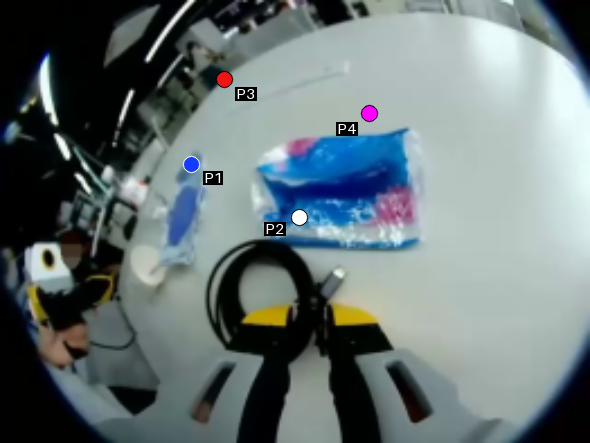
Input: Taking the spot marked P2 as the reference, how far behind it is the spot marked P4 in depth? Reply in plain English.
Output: Depth difference is 2.7cm.
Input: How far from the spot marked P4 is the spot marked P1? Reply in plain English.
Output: Roughly 31.0cm in a straight line.
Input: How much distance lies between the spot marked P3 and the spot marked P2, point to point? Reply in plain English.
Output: About 107.9cm.
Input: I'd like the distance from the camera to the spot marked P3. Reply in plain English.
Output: Close to 80.8cm.
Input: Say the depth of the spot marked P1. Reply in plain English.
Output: Close to 31.1cm.
